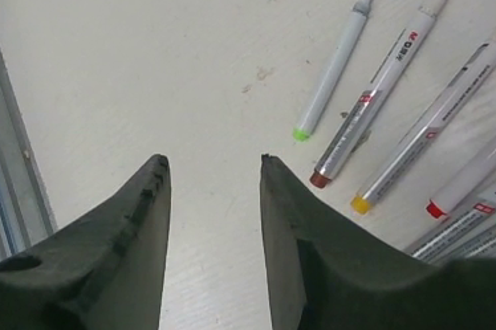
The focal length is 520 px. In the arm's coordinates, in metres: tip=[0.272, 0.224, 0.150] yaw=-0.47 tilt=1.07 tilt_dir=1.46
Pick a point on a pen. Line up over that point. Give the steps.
Pen: at (353, 134)
Where the gripper would land: (362, 159)
Offset right in the picture ≈ -0.002 m
Offset up in the picture ≈ 0.013 m
Picture right, in the arm's axes = (cos(yaw), sin(yaw)) = (cos(-0.47), sin(-0.47)) = (0.892, -0.453)
Picture up, in the arm's axes = (-sin(yaw), cos(yaw)) = (0.453, 0.892)
Move = offset right · picture right + offset up · picture up = -0.002 · (0.892, -0.453) + 0.013 · (0.453, 0.892) = (0.004, 0.013) m
New position = tip + move = (0.272, 0.224) + (0.004, 0.013) = (0.276, 0.237) m
Distance to move = √(0.004² + 0.013²) = 0.014 m
Lined up before moving (within 0.02 m)? 0.014 < 0.02, so yes
